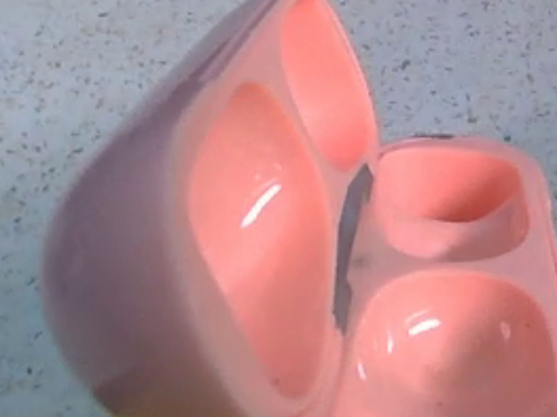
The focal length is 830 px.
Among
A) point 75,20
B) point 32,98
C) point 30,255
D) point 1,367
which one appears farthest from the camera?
point 75,20

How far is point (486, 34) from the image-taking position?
388mm

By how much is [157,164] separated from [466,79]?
0.331 meters

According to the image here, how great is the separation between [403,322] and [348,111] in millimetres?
30

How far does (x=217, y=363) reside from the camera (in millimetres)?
53

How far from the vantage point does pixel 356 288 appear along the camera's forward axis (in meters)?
0.071

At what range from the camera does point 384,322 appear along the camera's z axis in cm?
6.8

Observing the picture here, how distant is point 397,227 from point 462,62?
1.018 feet

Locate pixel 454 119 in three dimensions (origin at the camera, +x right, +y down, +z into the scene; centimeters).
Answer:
(7.6, -3.8, 35.1)

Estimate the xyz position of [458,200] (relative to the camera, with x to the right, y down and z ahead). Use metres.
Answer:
(0.020, -0.001, 0.093)

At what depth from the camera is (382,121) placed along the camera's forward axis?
0.349 metres

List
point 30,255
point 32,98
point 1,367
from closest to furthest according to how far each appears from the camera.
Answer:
1. point 1,367
2. point 30,255
3. point 32,98

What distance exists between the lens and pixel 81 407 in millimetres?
271

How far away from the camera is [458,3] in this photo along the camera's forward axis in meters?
0.404

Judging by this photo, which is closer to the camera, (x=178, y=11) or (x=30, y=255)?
(x=30, y=255)

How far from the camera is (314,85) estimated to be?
8.7 cm

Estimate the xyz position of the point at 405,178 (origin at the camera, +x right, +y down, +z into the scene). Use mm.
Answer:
(14, -3, 91)

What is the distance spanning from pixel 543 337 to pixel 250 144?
0.091 feet

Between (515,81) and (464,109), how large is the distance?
33mm

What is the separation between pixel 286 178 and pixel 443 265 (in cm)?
1.5

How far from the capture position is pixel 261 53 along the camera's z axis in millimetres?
73

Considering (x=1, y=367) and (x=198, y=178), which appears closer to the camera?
(x=198, y=178)

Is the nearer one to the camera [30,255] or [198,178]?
[198,178]
